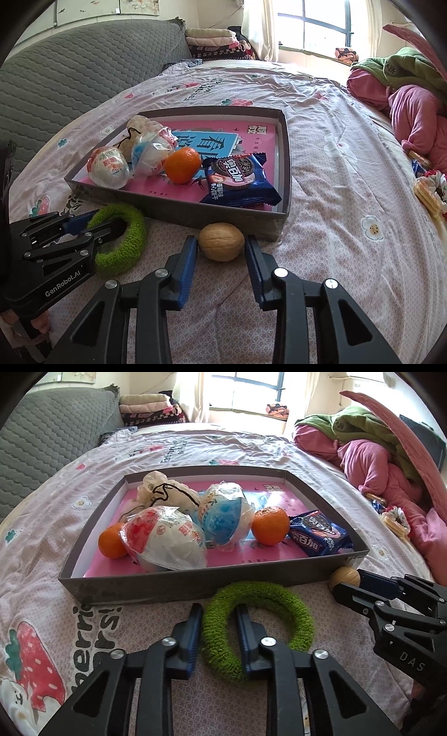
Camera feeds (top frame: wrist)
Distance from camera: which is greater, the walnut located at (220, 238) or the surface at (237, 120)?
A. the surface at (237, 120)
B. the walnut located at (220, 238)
A. the surface at (237, 120)
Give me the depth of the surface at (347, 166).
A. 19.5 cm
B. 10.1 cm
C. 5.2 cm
A. 19.5 cm
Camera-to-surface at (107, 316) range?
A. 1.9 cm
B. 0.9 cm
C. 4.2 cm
C. 4.2 cm
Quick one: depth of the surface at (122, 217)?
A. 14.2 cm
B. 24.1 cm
A. 14.2 cm
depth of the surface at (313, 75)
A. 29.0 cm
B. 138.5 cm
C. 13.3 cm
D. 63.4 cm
D. 63.4 cm
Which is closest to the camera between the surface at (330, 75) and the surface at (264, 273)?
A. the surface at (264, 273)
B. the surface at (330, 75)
A. the surface at (264, 273)
